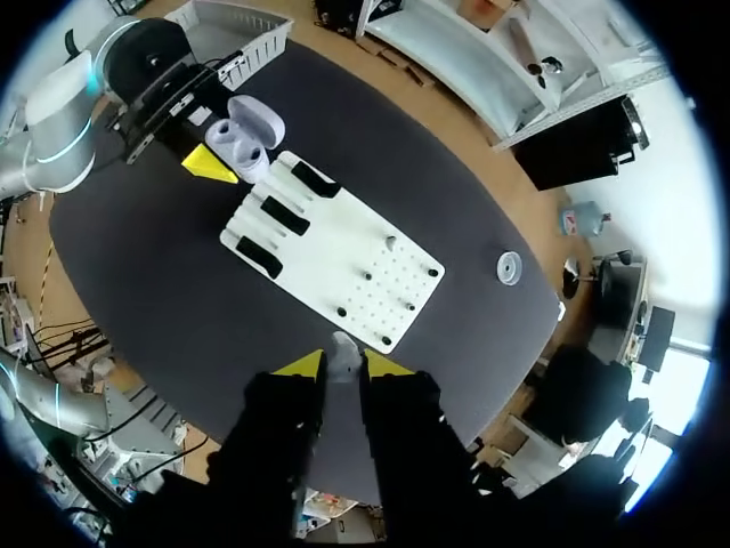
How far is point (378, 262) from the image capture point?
13.20 inches

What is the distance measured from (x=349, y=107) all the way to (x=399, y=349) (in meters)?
0.389

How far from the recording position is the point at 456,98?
1145mm

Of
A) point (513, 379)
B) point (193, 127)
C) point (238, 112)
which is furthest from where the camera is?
point (513, 379)

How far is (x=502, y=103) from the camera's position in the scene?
1.036 m

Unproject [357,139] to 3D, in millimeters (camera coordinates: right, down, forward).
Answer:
(10, -190, 327)

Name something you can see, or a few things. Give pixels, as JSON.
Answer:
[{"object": "small white earbud", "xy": [345, 346]}]

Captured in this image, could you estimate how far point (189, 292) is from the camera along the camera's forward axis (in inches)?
11.63

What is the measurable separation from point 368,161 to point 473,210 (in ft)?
0.641

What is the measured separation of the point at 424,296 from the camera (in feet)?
1.154

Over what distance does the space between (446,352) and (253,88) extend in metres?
0.550

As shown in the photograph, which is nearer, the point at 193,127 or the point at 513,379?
the point at 193,127

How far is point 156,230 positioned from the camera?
0.914 feet

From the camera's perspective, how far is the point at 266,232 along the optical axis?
30.7 centimetres

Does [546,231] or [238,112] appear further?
[546,231]

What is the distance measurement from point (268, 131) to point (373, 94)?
308 millimetres

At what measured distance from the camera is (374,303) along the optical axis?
338mm

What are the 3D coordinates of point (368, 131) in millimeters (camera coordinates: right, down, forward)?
(28, -206, 329)
